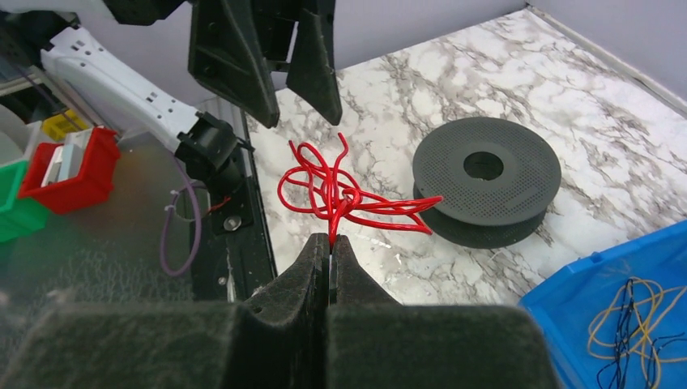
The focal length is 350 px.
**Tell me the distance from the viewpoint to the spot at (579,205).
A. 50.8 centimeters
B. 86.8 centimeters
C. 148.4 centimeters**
A

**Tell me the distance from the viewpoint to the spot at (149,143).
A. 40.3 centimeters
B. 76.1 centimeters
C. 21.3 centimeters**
B

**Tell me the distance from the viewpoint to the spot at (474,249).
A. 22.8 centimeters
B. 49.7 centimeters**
B

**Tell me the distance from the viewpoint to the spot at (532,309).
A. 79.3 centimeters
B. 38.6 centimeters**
B

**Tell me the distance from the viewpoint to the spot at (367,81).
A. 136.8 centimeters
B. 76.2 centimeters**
B

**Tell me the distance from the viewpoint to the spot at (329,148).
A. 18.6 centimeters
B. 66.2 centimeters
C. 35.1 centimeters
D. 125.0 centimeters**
B

